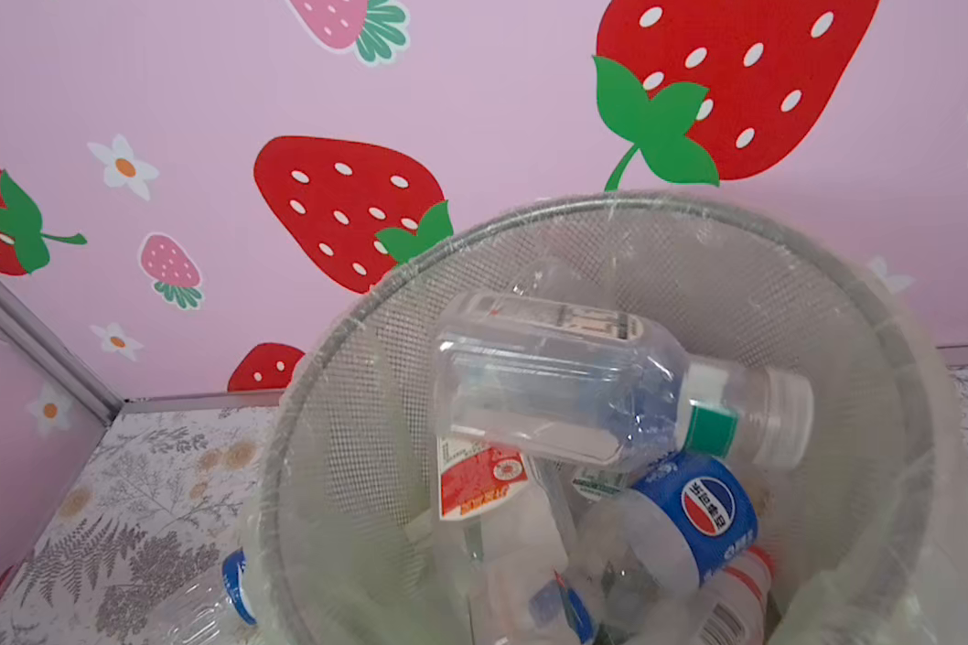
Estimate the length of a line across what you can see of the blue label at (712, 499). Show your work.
Real span ≈ 3.7 cm
Edge pixels: (676, 526), (738, 481)
Span in the image = √((738 - 676)² + (526 - 481)²) = 77 px
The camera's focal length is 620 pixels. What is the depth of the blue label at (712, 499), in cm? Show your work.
Distance from the camera = focal length · real span / span in the image = 620 · 3.7 / 77 = 29.8 cm
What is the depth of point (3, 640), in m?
0.63
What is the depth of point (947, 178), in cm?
45.5
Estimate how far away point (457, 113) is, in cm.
48.8
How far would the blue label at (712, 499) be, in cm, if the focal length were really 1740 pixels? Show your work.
Distance from the camera = focal length · real span / span in the image = 1740 · 3.7 / 77 = 83.6 cm
